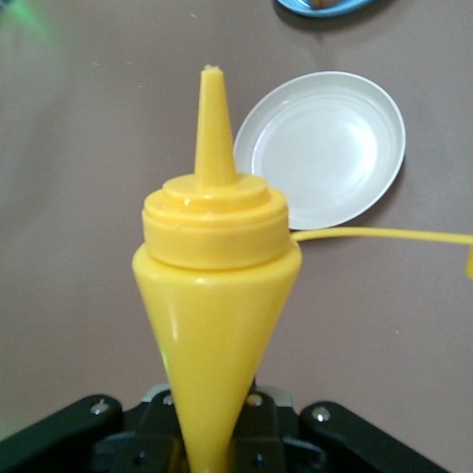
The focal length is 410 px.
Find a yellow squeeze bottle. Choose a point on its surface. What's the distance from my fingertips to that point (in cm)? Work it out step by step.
Where the fingertips would meet: at (229, 371), depth ≈ 16.4 cm
Yellow squeeze bottle: at (217, 263), depth ≈ 9.0 cm
Forward = object depth - fingertip depth = 9.0 - 16.4 = -7.4 cm
Right of the fingertips ≈ 0.2 cm
Down from the fingertips ≈ -5.1 cm
Straight-line distance = sqrt(forward^2 + right^2 + down^2) = sqrt((-7.4)^2 + 0.2^2 + (-5.1)^2) = 9.0 cm
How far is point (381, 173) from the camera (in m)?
0.424
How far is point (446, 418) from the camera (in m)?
0.357
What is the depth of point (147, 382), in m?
0.476
